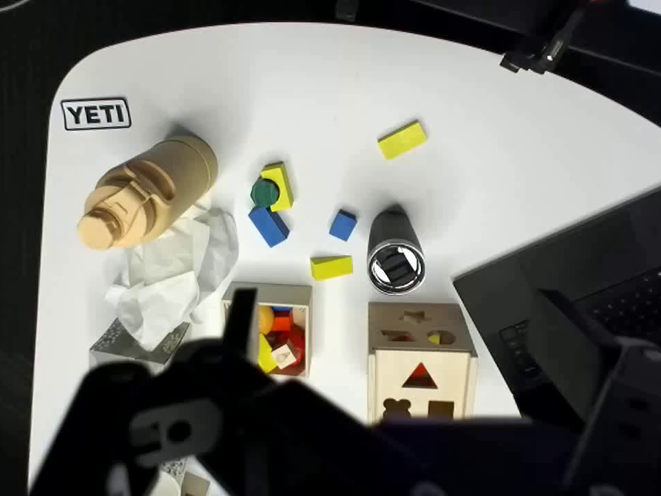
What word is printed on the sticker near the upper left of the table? YETI
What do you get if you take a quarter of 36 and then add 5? A quarter of 36 is 9, and adding 5 gives 14.
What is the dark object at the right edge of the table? An open laptop
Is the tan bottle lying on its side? Yes, it is.
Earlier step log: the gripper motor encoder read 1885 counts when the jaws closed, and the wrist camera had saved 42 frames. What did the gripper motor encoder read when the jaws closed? 1885 counts
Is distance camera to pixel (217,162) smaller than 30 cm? nope
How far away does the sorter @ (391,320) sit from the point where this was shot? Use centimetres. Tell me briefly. 73 cm or so.
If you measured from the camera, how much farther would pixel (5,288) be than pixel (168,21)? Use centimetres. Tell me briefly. Looks like 38 cm.
